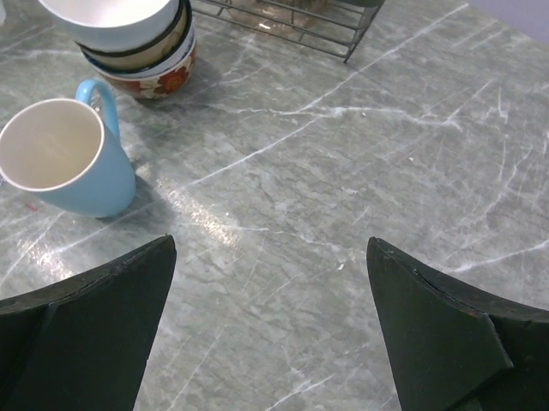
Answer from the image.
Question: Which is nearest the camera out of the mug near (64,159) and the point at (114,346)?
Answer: point at (114,346)

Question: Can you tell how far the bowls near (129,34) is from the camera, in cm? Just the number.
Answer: 28.1

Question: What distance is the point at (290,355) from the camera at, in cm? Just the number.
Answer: 31.1

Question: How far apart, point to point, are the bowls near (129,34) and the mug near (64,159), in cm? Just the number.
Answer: 13.2

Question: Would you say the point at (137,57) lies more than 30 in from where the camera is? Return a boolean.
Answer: false

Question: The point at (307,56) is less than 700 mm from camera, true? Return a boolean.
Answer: true

